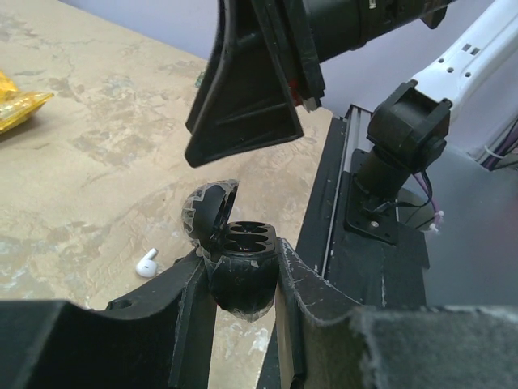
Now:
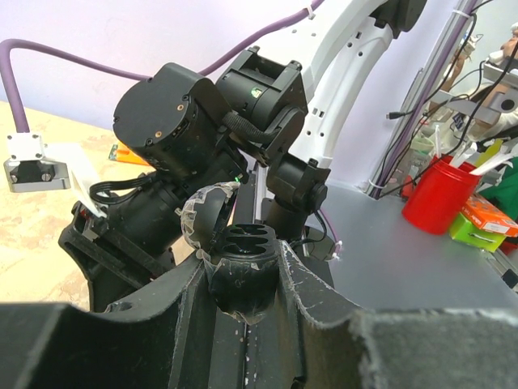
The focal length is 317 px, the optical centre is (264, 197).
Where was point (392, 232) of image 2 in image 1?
[506, 212]
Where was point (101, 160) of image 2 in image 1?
[188, 86]
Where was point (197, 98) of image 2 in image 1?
moved
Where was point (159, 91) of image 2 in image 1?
moved
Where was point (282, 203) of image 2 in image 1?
[383, 155]
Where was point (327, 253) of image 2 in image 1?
[424, 222]
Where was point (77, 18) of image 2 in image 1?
out of view
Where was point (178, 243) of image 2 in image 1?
[258, 183]
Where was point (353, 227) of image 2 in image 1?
[457, 198]
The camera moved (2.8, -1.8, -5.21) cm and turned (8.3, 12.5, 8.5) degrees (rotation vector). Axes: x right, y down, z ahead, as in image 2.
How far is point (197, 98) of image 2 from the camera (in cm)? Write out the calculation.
Same point in image 1: it moved, so can't triangulate
Depth ~ 21.0 cm
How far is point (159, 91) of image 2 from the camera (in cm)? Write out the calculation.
Same point in image 1: it moved, so can't triangulate
Depth ~ 20.8 cm
